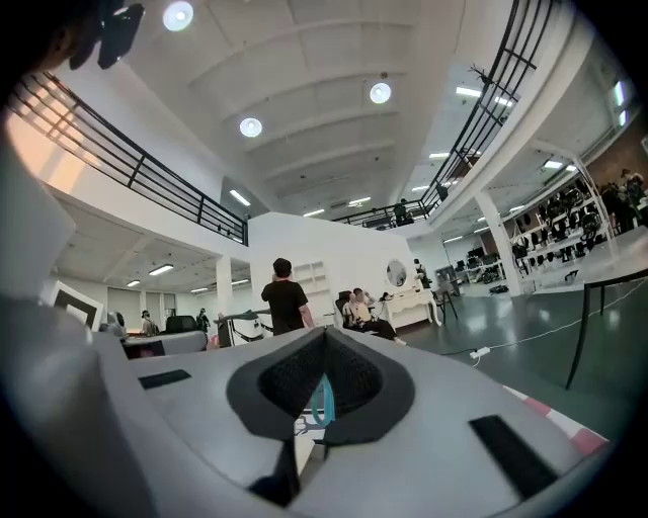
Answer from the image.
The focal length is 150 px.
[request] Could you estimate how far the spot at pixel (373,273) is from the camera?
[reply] Approximately 3282 mm.
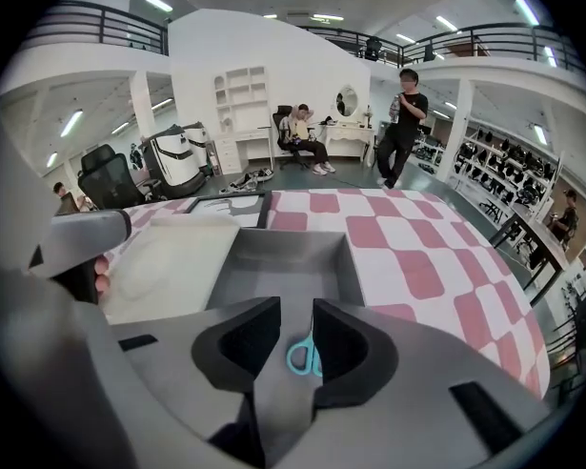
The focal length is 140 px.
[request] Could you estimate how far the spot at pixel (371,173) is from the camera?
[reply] Approximately 2349 mm.
